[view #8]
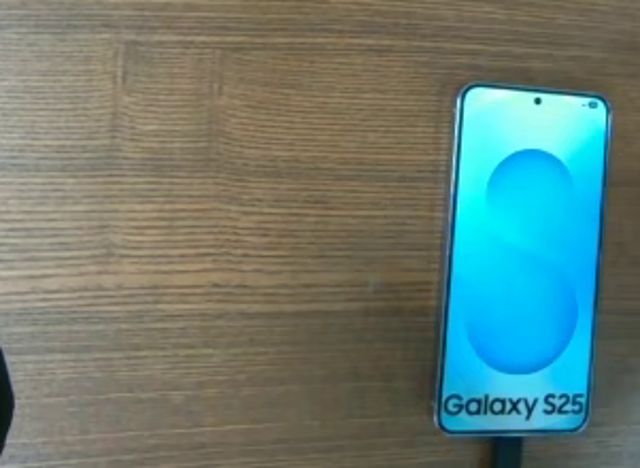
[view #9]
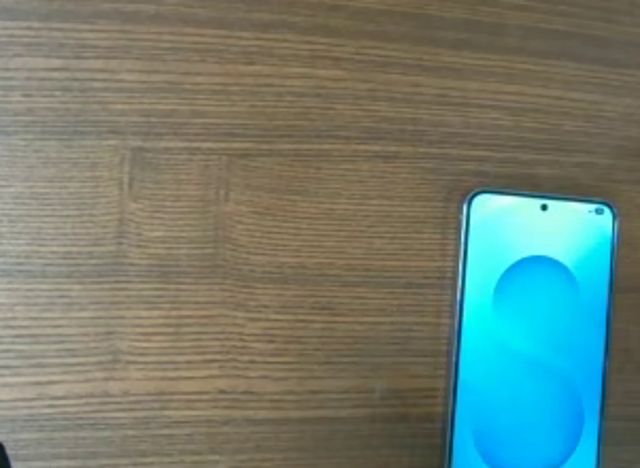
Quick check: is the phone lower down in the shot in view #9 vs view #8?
yes

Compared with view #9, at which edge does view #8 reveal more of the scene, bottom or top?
bottom

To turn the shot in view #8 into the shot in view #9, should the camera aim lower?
no

